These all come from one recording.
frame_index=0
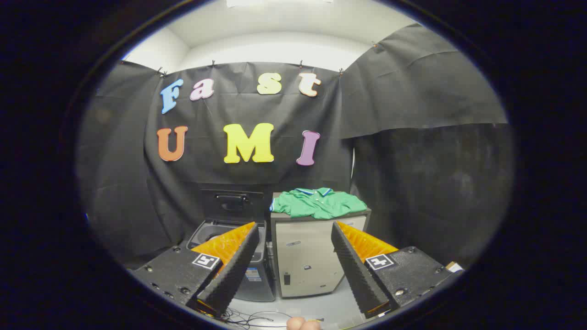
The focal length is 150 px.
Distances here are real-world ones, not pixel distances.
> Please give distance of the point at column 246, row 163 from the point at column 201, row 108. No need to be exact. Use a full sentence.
The actual distance between the point at column 246, row 163 and the point at column 201, row 108 is close to 62 centimeters.
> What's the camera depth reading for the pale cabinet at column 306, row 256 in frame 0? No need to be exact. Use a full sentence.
The image puts the pale cabinet at column 306, row 256 in frame 0 at a depth of 53 centimeters.
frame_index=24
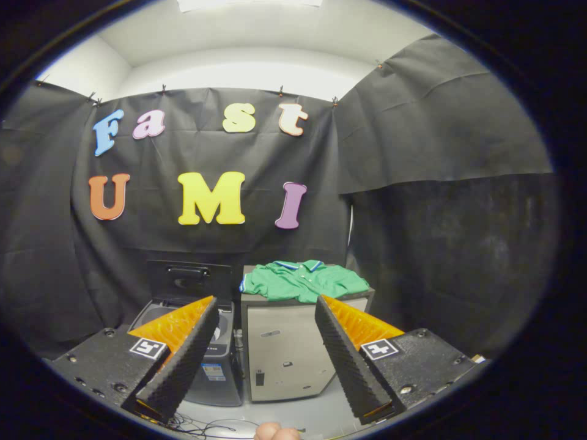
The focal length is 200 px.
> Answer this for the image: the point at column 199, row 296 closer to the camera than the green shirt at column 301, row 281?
Nope.
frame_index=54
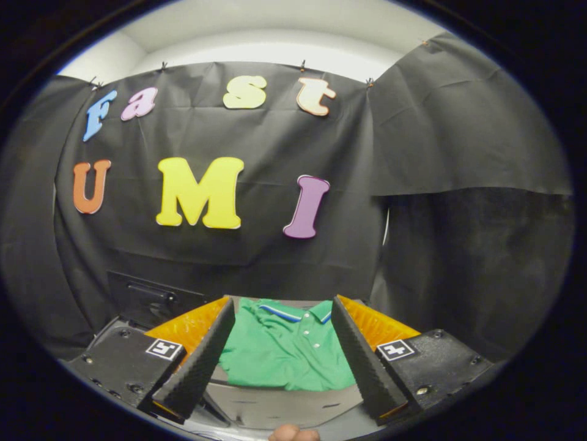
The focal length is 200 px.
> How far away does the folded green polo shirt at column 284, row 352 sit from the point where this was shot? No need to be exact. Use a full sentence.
In camera coordinates, the folded green polo shirt at column 284, row 352 has a depth of 24 centimeters.
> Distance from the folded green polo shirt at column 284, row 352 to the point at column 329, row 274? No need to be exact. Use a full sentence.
The distance of the point at column 329, row 274 from the folded green polo shirt at column 284, row 352 is about 59 centimeters.
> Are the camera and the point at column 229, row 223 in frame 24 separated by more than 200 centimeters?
Nope.
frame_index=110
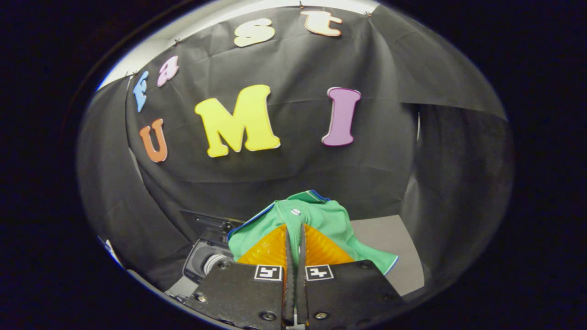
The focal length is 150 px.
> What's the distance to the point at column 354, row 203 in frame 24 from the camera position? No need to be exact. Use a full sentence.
The point at column 354, row 203 in frame 24 has a depth from the camera of 116 centimeters.
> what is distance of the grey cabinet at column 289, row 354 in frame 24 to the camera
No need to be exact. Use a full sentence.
The image puts the grey cabinet at column 289, row 354 in frame 24 at a depth of 51 centimeters.
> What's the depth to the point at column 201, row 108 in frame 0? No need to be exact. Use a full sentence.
Along the camera's viewing axis, the point at column 201, row 108 in frame 0 is 85 centimeters out.
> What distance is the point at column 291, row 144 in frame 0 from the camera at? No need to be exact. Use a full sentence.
The depth of the point at column 291, row 144 in frame 0 is 105 centimeters.
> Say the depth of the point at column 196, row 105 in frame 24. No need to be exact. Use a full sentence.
The point at column 196, row 105 in frame 24 is at a depth of 85 centimeters.
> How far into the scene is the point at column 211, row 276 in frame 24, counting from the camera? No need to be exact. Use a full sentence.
In camera coordinates, the point at column 211, row 276 in frame 24 has a depth of 68 centimeters.
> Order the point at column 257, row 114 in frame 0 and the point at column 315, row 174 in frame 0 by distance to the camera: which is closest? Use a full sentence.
Measured from the camera, the closer of the point at column 257, row 114 in frame 0 and the point at column 315, row 174 in frame 0 is the point at column 257, row 114 in frame 0.
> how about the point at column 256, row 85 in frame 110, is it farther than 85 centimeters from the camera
Nope.
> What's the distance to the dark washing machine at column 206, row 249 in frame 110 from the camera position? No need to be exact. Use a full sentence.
In camera coordinates, the dark washing machine at column 206, row 249 in frame 110 has a depth of 46 centimeters.
